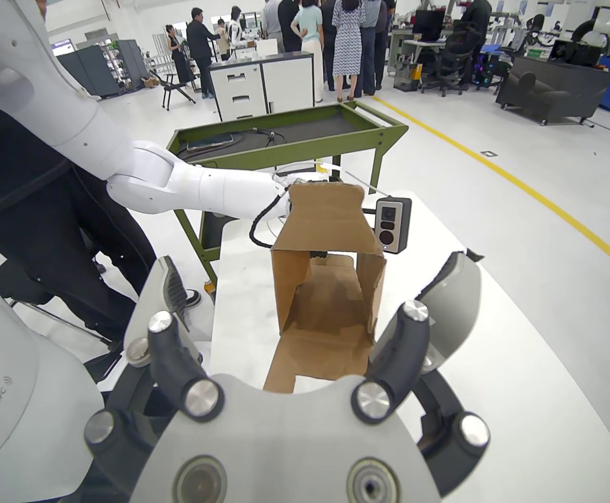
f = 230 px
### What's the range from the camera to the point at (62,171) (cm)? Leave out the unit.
53.2

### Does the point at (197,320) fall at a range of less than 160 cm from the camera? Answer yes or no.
Yes

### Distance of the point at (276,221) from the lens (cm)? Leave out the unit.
68.2

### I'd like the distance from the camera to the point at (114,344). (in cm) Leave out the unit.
82.6

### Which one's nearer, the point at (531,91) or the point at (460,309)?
point at (460,309)

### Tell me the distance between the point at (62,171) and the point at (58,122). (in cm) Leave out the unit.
37.4

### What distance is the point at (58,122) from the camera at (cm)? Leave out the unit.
27.1

